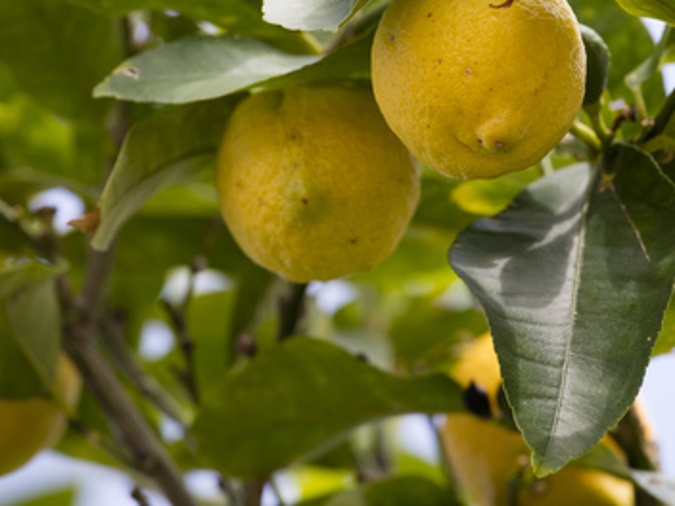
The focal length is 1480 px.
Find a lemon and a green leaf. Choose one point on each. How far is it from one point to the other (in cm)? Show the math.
Lemon: pixel (478, 68), depth ≈ 42.4 cm
Green leaf: pixel (578, 296), depth ≈ 44.5 cm
Offset across the image ≈ 7.4 cm
Depth offset = 44.5 − 42.4 = 2.1 cm
Total distance = √(offset across the image² + depth offset²) = √(7.4² + 2.1²) = 7.7 cm
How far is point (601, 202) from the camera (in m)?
0.488
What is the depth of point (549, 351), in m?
0.425
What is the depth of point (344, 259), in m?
0.501
